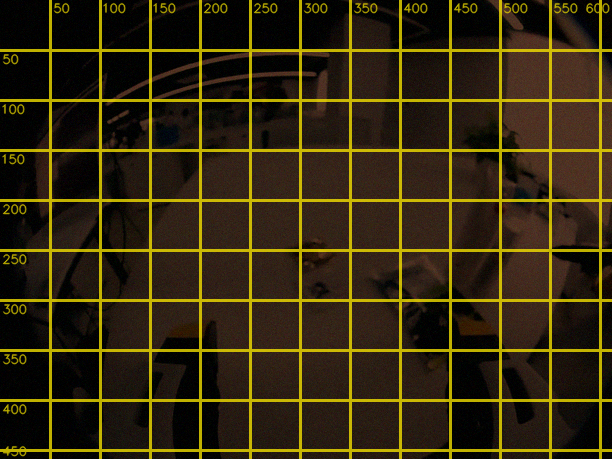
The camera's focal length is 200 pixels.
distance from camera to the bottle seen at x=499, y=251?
19.3 centimeters from the camera.
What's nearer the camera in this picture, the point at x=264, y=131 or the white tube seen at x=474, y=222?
I'd say the white tube seen at x=474, y=222.
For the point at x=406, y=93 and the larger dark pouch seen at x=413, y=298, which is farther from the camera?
The point at x=406, y=93 is further away.
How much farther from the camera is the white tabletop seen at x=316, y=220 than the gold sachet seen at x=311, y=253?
8.1 centimeters, approximately.
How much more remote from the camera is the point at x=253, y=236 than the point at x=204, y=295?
Around 11.3 centimeters deeper.
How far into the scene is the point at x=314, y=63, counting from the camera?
Roughly 382.3 centimeters from the viewpoint.
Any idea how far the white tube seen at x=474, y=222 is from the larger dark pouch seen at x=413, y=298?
Close to 12.9 centimeters.
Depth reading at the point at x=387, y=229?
It's roughly 37.8 centimeters from the lens.
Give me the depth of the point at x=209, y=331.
8.5 centimeters, roughly.
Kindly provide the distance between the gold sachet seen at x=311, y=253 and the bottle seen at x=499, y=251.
roughly 27.9 centimeters
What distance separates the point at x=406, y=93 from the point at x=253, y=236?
Somewhere around 331.2 centimeters.
